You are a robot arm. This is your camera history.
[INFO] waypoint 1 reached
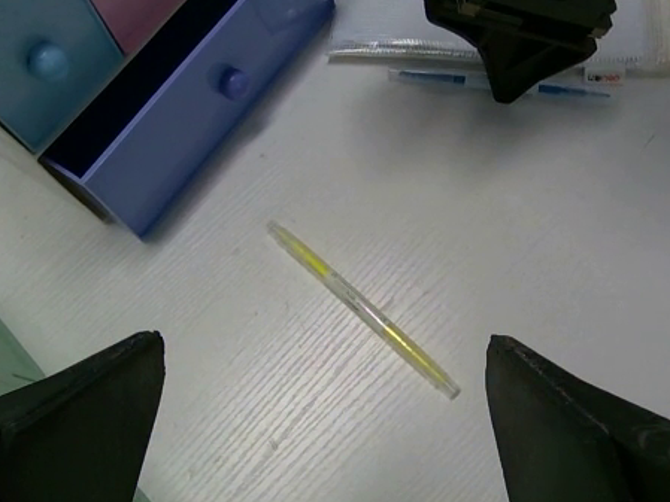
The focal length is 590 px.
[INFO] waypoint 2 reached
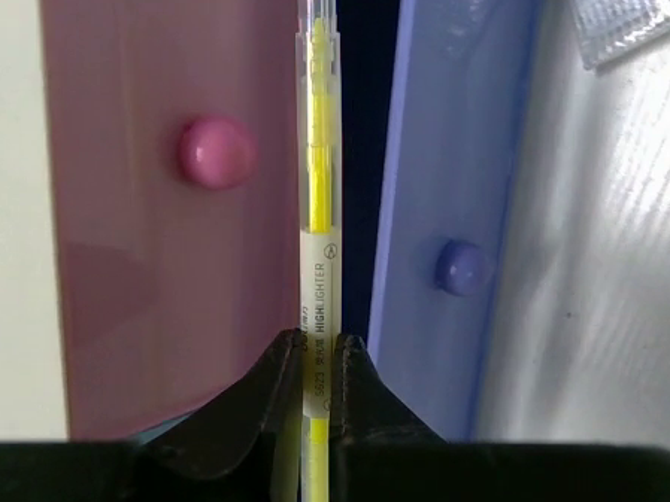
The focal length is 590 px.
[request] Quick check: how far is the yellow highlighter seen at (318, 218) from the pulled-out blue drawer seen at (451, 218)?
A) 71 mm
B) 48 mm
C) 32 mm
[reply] A
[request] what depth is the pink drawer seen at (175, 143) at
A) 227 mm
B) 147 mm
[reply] B
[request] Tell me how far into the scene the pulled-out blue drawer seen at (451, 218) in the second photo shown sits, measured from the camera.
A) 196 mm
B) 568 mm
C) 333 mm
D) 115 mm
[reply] A
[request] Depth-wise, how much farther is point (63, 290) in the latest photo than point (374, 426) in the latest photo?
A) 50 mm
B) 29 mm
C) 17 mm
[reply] A
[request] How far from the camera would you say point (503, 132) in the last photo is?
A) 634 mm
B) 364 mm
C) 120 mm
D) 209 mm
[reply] D
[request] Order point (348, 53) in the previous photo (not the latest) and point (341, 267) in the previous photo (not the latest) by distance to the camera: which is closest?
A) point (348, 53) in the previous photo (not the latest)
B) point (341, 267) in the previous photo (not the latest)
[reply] B
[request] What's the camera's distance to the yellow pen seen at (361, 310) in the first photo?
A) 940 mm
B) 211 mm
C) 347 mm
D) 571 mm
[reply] C
